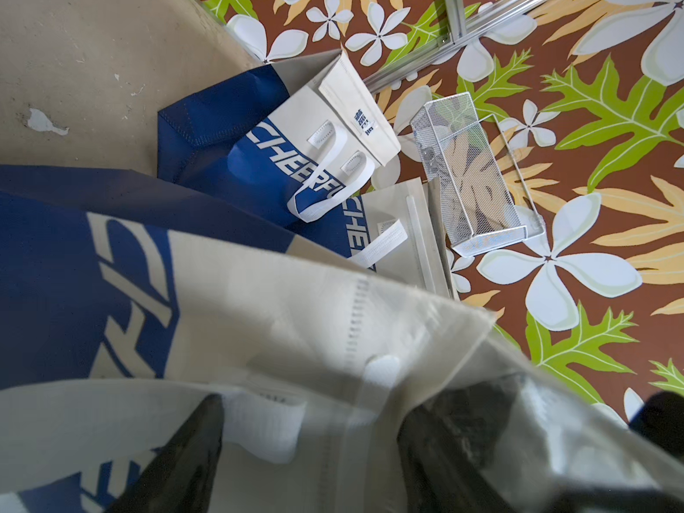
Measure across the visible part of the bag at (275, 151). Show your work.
Actual span ≈ 18.6 cm
Opposite edges: (242, 74), (305, 221)
Span in the image = √((305 - 242)² + (221 - 74)²) = 160 px
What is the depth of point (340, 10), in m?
0.600
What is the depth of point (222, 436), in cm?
9.7
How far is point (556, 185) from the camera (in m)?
0.543
